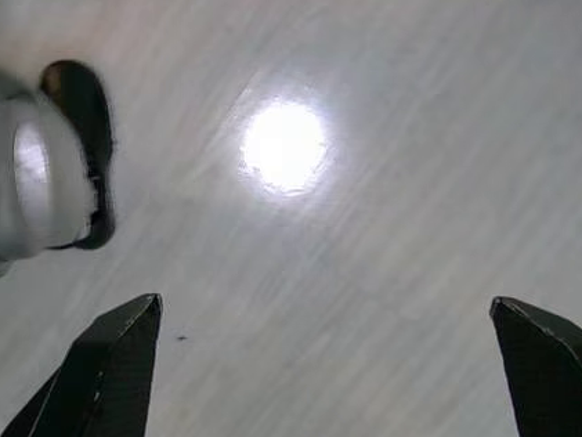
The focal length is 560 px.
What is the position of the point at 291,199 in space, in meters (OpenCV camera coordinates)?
(-0.001, -0.021, 0.627)

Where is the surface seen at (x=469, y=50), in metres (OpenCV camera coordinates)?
(0.194, -0.184, 0.624)

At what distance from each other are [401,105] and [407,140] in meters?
0.039

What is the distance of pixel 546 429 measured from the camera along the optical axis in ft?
0.300

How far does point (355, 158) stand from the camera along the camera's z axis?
2.067 feet

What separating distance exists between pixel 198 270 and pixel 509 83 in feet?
1.339

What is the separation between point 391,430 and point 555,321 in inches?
26.55

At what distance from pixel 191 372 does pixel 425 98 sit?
1.345 feet

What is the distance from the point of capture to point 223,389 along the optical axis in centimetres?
65.8

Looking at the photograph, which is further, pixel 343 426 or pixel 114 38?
pixel 343 426

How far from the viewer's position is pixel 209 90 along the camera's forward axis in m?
0.587

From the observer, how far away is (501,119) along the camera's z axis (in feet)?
2.126

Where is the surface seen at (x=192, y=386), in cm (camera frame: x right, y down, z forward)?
(-11.7, 19.8, 65.0)

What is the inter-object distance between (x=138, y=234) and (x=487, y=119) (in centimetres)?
41.1

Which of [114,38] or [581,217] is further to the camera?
[581,217]

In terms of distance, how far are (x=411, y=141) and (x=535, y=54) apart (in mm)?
169

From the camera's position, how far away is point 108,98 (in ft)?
1.872

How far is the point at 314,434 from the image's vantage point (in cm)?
69.4

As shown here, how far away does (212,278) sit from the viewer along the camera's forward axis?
62.9cm

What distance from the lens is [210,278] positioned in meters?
0.629
